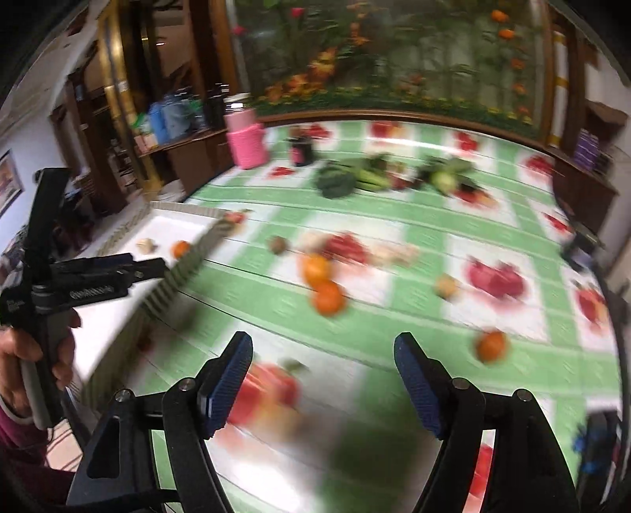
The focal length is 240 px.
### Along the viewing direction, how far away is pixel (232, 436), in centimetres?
It's about 15.2 centimetres away.

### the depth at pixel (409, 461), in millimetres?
Pixel (409, 461) sits about 127 millimetres away.

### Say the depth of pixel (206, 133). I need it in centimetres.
About 125.3 centimetres.

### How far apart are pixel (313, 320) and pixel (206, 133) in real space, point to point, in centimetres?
Looks like 157.3 centimetres.

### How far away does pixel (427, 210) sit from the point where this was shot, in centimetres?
Roughly 33.2 centimetres from the viewpoint.

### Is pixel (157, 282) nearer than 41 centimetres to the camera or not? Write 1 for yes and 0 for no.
1

